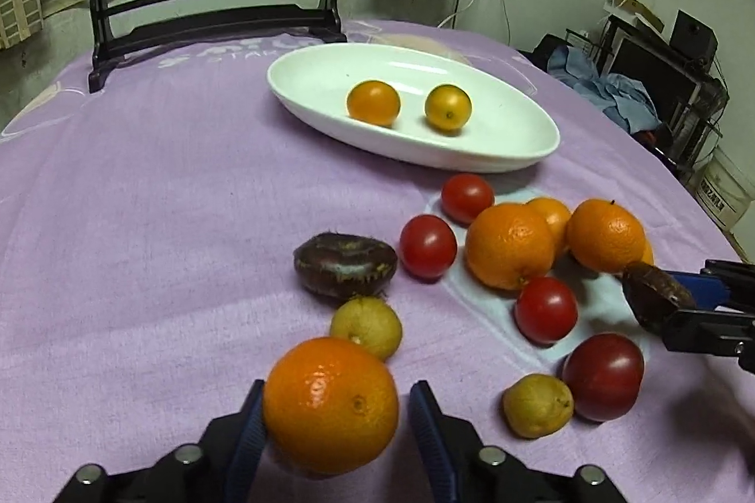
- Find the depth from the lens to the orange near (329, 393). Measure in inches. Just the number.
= 3.7
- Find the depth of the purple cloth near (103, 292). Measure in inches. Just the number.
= 5.5
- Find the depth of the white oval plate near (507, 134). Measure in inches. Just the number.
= 10.8
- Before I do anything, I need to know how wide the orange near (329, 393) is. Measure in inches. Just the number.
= 1.6
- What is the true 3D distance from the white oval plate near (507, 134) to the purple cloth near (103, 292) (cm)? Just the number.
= 33.3
